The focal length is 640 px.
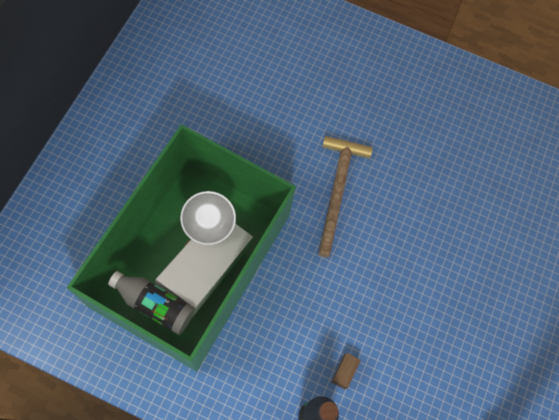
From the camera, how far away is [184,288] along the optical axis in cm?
118.6

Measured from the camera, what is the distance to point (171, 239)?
1346 millimetres

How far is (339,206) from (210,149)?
0.311 meters

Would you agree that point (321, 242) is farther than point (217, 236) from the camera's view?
Yes

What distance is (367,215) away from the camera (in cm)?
139.6

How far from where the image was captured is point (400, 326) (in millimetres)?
1316

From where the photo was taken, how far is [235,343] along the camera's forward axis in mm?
1283

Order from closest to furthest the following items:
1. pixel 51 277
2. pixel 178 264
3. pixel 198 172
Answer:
pixel 178 264, pixel 51 277, pixel 198 172

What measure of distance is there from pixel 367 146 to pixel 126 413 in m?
1.251

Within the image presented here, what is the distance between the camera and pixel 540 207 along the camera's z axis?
1.429 meters

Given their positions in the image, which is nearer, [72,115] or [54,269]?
[54,269]

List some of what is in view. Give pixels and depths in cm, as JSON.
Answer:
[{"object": "block", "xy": [346, 371], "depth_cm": 123.7}, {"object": "bottle", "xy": [154, 302], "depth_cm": 113.8}, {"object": "box", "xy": [202, 267], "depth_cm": 121.6}, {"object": "bowl", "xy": [207, 218], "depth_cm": 124.7}]

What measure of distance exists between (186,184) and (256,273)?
0.819ft

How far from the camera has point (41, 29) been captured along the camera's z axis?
3.943ft

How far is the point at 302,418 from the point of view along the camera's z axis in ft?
3.785

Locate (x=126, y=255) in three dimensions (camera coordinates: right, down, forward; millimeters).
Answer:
(-319, 96, 1328)

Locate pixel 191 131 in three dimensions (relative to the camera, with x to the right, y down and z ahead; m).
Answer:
(-0.173, -0.155, 1.251)

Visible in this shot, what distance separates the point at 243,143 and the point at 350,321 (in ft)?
1.508
